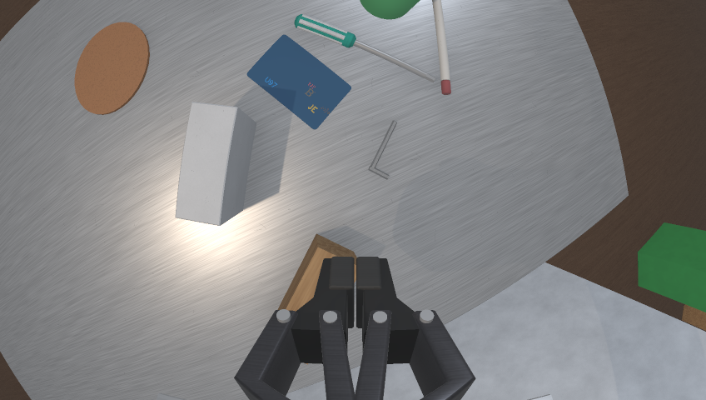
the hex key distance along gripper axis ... 176 millimeters
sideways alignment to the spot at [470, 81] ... 120 millimeters to the right
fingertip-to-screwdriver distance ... 222 millimeters
